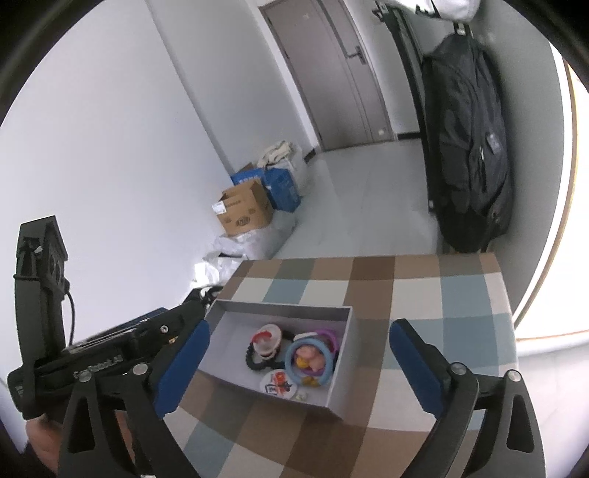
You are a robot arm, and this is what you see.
Prompt: what depth is the round badge near (x=278, y=384) at
Reply in plain English.
Response: The camera is 218 millimetres from the round badge near (x=278, y=384).

Prompt: Where along the depth axis is the checked tabletop near (x=460, y=305), counting from the camera? Reply in plain English.
Response: 210 millimetres from the camera.

Prompt: Figure out whether the surface at (x=226, y=315) or the surface at (x=220, y=114) is nearer the camera. Reply in plain English.
Response: Pretty sure it's the surface at (x=226, y=315).

Prompt: Where in the image can you see a grey box?
Response: (x=344, y=382)

Prompt: How far back from the lens is the checked tablecloth near (x=442, y=294)? Reply in plain English.
Response: It's 233 millimetres away.

